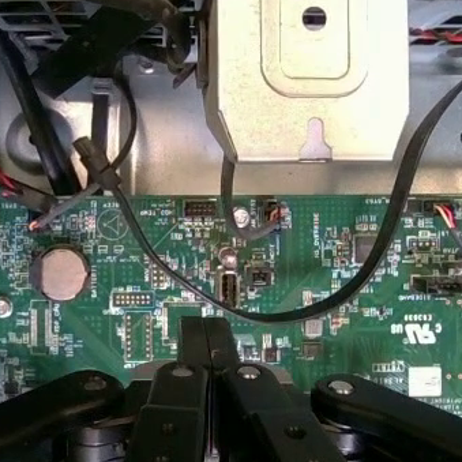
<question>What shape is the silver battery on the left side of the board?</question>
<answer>It is round, like a coin.</answer>
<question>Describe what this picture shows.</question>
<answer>A black gripper is held over a green circuit board with a coin battery, a loose black cable running across it and a metal bracket above.</answer>
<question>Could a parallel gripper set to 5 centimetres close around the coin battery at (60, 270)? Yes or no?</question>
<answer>yes</answer>
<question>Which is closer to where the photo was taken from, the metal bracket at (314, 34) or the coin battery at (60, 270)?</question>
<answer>the metal bracket</answer>
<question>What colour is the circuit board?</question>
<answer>Green</answer>
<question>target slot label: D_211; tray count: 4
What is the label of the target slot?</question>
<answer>The target slot label is D_211.</answer>
